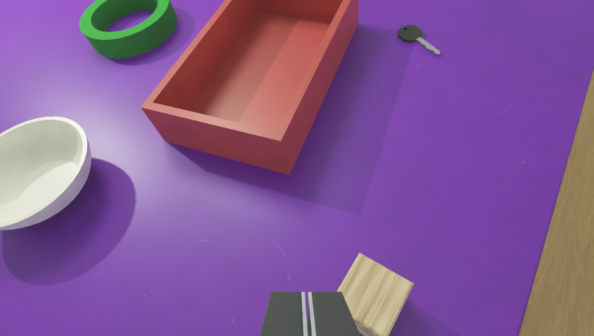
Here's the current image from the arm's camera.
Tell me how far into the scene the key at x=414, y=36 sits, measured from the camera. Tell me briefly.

About 13.4 inches from the camera.

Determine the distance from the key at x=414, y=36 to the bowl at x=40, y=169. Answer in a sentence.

My estimate is 14.2 inches.

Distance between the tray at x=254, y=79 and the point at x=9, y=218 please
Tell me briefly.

Roughly 9.0 inches in a straight line.

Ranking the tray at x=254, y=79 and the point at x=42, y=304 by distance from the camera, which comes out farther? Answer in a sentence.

I think the tray at x=254, y=79.

